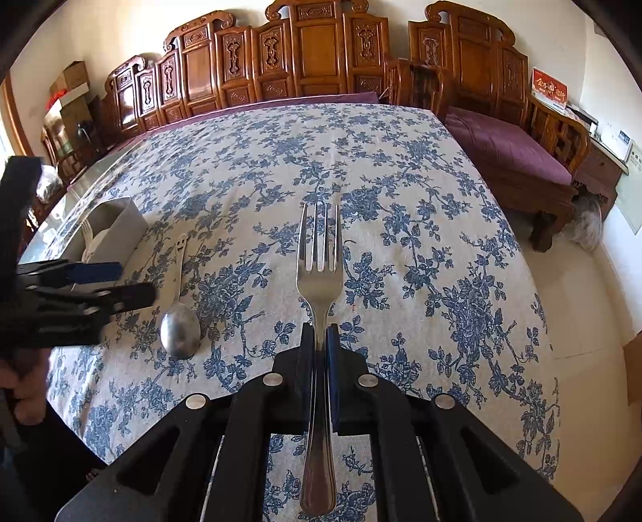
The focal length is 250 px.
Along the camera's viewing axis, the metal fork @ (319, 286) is 0.140 m out.
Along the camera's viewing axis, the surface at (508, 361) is 0.153 m out.
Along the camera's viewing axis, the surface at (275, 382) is 0.076 m out.
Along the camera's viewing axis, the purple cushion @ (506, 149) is 0.577 m out.
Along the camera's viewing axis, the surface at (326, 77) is 0.960 m out.
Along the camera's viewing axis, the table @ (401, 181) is 0.306 m out.
